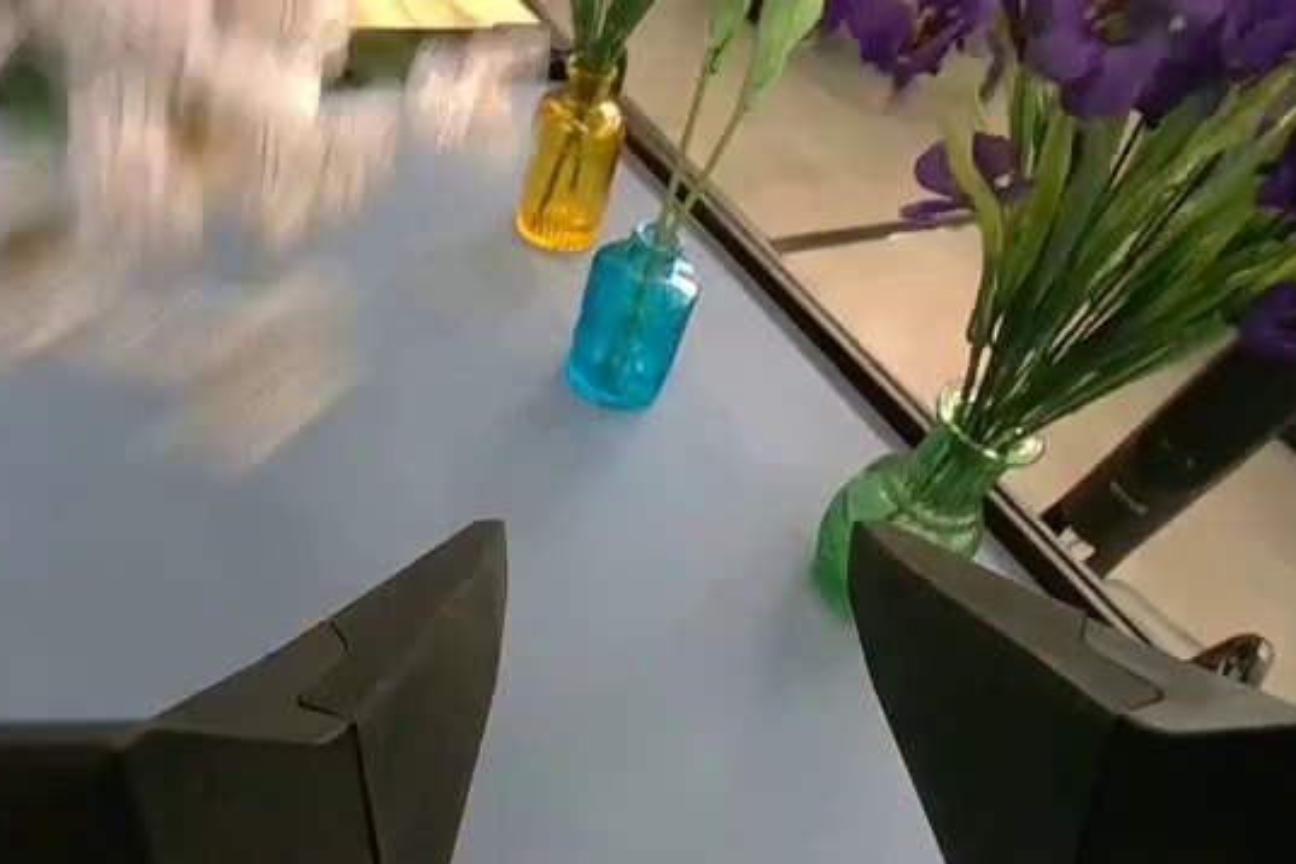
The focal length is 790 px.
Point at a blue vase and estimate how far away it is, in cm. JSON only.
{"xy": [640, 288], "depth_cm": 43.3}
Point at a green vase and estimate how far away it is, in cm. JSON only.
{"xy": [920, 491], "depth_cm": 37.3}
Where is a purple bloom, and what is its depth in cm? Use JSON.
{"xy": [995, 155], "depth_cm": 26.8}
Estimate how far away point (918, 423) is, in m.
0.53
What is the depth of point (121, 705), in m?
0.32
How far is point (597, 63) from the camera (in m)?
0.49
